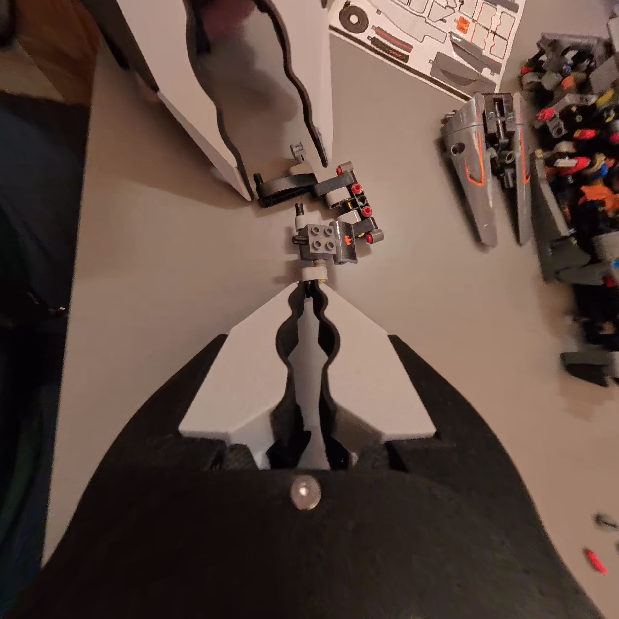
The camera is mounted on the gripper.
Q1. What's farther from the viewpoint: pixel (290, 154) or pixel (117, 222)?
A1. pixel (290, 154)

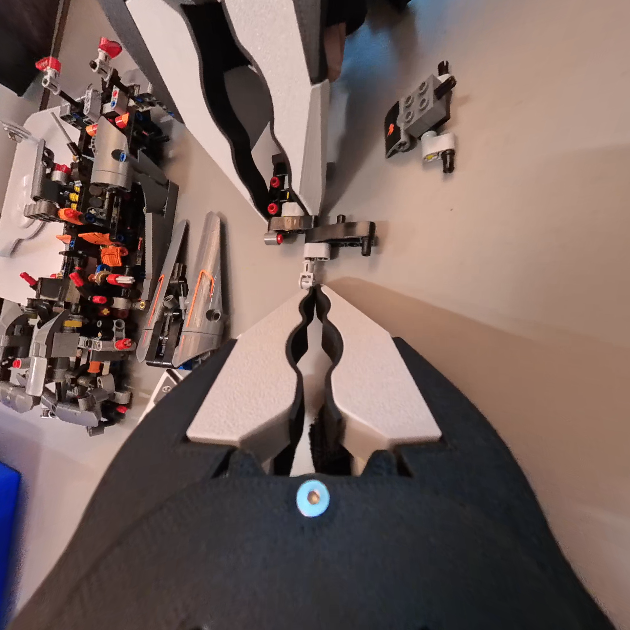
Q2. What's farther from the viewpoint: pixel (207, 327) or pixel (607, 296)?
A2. pixel (207, 327)

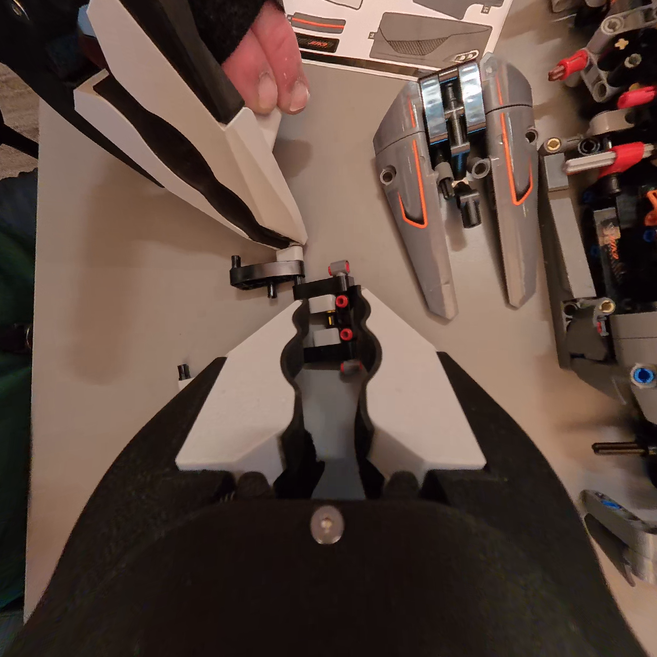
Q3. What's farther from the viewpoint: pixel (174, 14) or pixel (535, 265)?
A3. pixel (535, 265)

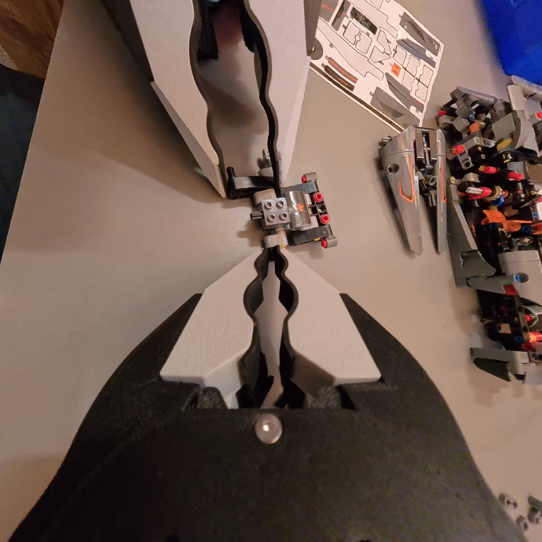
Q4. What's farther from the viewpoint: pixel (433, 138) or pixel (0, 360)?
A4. pixel (433, 138)

